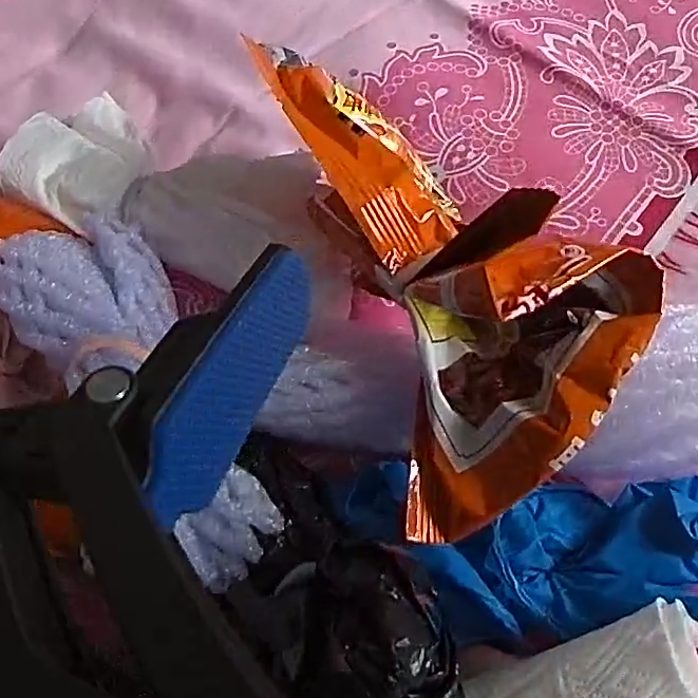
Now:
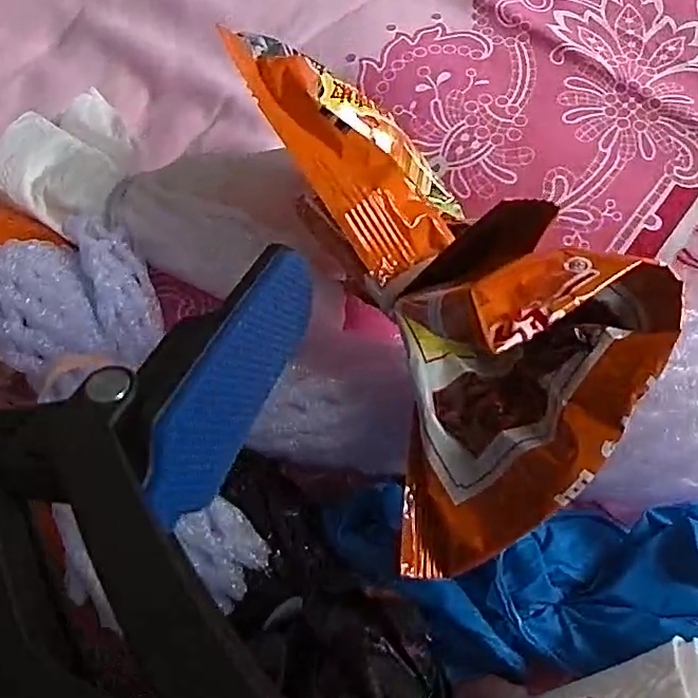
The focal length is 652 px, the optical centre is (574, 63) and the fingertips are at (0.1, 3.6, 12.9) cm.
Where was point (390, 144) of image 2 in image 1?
[397, 149]
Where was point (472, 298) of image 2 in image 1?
[484, 273]
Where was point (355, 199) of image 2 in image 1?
[371, 195]
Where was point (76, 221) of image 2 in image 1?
[92, 216]
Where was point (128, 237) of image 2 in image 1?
[143, 232]
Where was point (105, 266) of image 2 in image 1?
[124, 257]
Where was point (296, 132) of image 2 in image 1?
[316, 134]
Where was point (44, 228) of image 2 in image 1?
[58, 223]
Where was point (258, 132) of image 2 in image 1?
[267, 138]
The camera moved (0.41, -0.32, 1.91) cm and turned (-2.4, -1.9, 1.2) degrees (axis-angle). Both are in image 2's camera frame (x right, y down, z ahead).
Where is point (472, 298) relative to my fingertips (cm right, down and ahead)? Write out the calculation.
In image 1: (484, 273)
Lens distortion: significant, but it mostly cancels in the depth
With the camera's turn undone = (484, 273) rotated by (2.4, 1.9, -1.2) degrees = (511, 244)
Shift in y = 244 - 298 = -54 px
Pixels from centre = 244 - 63 = 181 px
Depth = (focal length × move down - pixels from centre × move ahead) / shift = (652 × (-0.32) - 181 × 1.91) / (-54) = (-208.64 - 345.71) / (-54) = -554.35 / (-54) = 10.3 cm
Right of the camera ≈ -1.7 cm
Down from the camera ≈ 3.9 cm
From the fingertips = (right, down, depth) - fingertips = (-1.7, 3.9, 10.3) - (0.1, 3.6, 12.9) = (-1.8, 0.3, -2.6) cm
Would closing now pinch that exact spot? maybe
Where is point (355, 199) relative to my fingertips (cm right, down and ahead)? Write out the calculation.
In image 1: (371, 195)
Lens distortion: significant, but it mostly cancels in the depth
With the camera's turn undone = (371, 195) rotated by (2.4, 1.9, -1.2) degrees = (398, 170)
Shift in x = 398 - 355 = 43 px
Pixels from centre = 398 - 574 = -176 px
Depth = (focal length × move right - pixels from centre × move ahead) / shift = (652 × 0.41 - (-176) × 1.91) / 43 = (267.32 - (-336.16)) / 43 = 603.48 / 43 = 14.0 cm
Right of the camera ≈ -5.0 cm
Down from the camera ≈ 3.1 cm
From the fingertips = (right, down, depth) - fingertips = (-5.0, 3.1, 14.0) - (0.1, 3.6, 12.9) = (-5.1, -0.5, 1.1) cm
Would closing now pinch that exact spot? no
